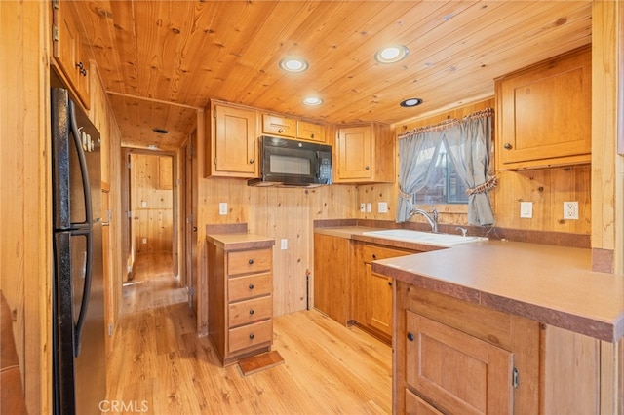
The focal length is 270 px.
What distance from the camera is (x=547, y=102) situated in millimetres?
1611

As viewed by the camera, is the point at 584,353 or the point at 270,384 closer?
the point at 584,353

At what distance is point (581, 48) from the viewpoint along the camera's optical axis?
58.8 inches

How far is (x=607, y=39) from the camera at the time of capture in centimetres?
108

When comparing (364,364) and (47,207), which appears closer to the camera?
(47,207)

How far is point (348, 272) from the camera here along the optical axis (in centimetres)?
276

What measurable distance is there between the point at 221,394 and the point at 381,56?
2.43m

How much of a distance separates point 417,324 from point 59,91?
166 cm

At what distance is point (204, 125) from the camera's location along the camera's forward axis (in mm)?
2654

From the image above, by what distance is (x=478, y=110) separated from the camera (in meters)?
2.30

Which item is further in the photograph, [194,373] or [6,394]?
[194,373]

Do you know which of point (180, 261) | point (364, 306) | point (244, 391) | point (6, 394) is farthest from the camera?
point (180, 261)

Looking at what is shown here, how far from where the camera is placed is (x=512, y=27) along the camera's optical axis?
1380 mm

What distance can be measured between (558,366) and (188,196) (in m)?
3.69

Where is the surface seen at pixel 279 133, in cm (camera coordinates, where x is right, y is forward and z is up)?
(-33, 273, 75)

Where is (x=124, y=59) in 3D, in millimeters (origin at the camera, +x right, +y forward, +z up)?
(-1198, 1708, 943)

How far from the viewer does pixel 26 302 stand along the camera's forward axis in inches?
35.2

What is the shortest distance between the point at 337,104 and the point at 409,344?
2.07 metres

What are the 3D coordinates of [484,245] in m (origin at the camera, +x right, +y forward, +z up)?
(1.21, 1.88, -0.26)

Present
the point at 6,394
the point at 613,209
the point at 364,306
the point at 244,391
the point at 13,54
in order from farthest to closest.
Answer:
1. the point at 364,306
2. the point at 244,391
3. the point at 613,209
4. the point at 13,54
5. the point at 6,394

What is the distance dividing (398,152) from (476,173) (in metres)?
0.94

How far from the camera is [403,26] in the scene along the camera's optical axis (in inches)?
54.4

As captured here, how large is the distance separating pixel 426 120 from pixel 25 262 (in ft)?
9.99
